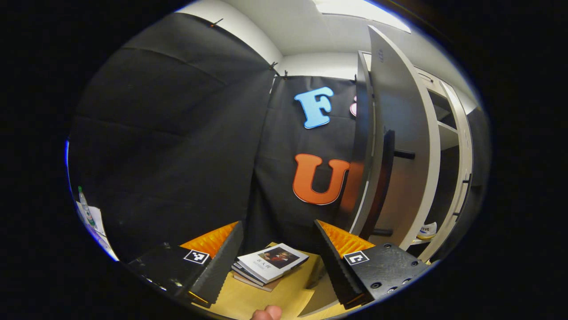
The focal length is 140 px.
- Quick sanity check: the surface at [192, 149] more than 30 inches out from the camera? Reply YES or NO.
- NO
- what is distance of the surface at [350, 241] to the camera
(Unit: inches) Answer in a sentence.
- The range from the camera to the surface at [350, 241] is 3.7 inches.
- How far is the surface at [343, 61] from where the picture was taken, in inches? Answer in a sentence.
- From the viewpoint of this photo, the surface at [343, 61] is 44.8 inches away.
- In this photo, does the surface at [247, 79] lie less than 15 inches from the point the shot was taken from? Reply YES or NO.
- NO
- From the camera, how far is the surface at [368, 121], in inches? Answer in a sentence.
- The surface at [368, 121] lies at roughly 11.7 inches from the camera.
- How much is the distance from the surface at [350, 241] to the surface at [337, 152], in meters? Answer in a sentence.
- The surface at [337, 152] lies at a distance from the surface at [350, 241] of about 0.725 meters.
